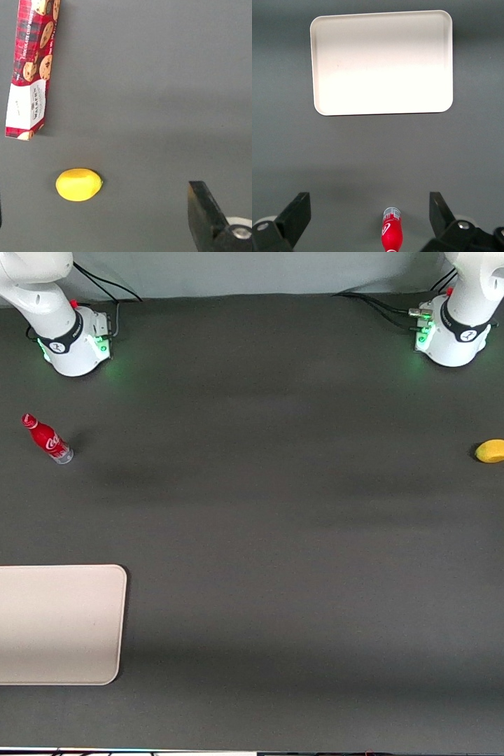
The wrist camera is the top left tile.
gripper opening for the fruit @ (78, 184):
58 millimeters
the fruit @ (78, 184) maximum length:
85 millimeters
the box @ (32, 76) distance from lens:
501 millimeters
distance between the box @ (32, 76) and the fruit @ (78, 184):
213 millimeters
